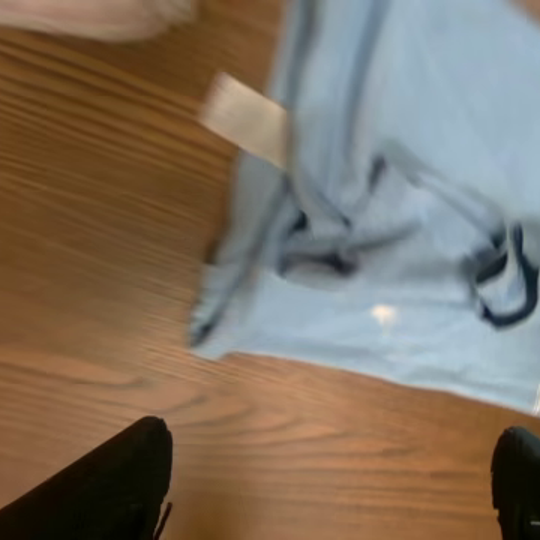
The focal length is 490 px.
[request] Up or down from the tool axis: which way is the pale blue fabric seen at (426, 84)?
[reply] Up
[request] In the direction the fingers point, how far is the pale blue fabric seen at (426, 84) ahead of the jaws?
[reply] 18 cm
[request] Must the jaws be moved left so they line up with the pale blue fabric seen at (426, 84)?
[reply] No
